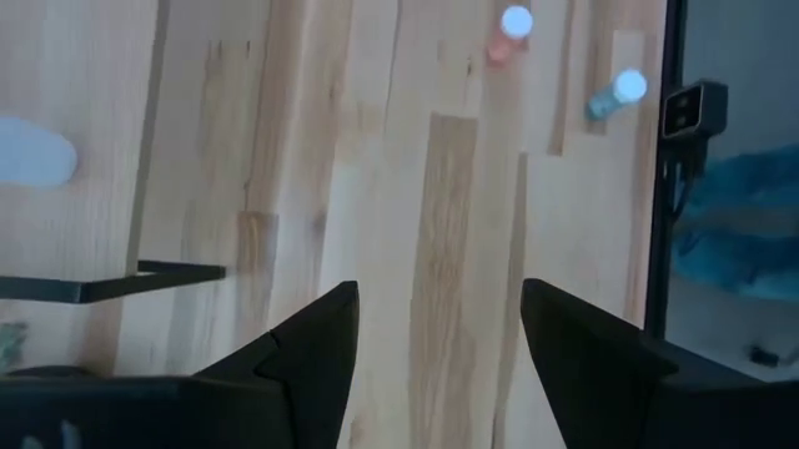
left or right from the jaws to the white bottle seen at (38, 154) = left
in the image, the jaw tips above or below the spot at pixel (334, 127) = below
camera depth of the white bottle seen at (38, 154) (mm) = 202
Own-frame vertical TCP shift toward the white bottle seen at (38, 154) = up
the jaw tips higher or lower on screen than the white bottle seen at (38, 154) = lower
